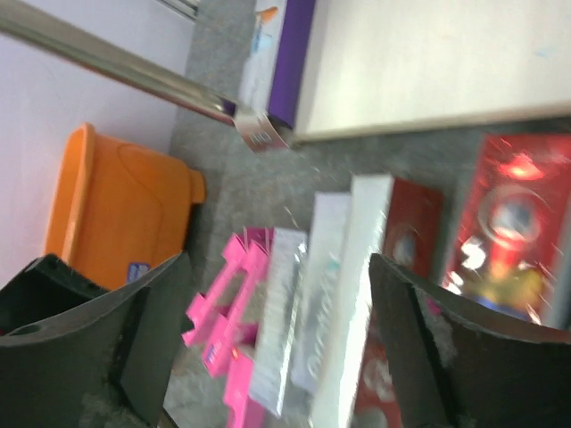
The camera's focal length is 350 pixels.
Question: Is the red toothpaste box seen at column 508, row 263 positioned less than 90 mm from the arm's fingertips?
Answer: Nope.

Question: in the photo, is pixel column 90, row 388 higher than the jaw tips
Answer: Nope.

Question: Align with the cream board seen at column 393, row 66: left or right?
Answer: Right.

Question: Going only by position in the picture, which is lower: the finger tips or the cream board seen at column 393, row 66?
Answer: The finger tips.

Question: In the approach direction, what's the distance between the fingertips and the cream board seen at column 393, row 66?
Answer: 159 mm.

